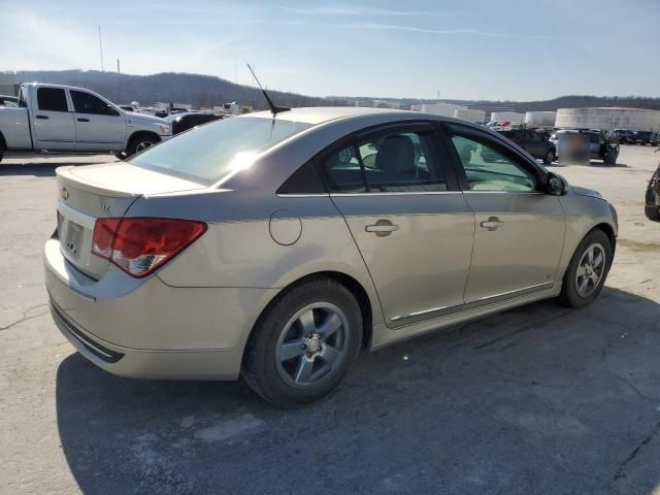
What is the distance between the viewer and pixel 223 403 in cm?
305

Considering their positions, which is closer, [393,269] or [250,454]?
[250,454]

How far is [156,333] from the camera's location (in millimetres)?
2514

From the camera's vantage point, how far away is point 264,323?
2.73 m

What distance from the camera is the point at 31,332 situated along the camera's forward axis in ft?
12.5

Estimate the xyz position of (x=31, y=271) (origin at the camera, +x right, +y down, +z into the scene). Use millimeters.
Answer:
(-2853, 232, 5125)

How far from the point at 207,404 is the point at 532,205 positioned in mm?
2669

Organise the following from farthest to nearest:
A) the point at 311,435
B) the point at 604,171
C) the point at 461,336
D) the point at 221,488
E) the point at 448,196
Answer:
the point at 604,171 → the point at 461,336 → the point at 448,196 → the point at 311,435 → the point at 221,488

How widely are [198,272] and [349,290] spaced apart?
918 millimetres

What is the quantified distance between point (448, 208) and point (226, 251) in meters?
1.52

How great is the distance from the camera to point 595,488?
2.46m

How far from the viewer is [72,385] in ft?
10.4

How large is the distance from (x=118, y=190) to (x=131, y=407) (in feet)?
3.99

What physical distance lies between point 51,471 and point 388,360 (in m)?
2.09

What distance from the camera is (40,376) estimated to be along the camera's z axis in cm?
323

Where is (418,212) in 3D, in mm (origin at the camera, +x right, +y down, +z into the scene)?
(531, -208, 3230)

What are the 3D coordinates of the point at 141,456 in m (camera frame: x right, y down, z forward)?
(-0.90, 0.99, 2.55)

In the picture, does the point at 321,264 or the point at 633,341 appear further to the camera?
the point at 633,341

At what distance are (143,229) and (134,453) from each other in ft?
3.54

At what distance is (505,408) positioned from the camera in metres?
3.10

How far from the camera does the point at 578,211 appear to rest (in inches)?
173

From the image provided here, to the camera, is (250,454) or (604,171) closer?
(250,454)

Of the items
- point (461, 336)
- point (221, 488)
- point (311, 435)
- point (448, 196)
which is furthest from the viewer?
point (461, 336)
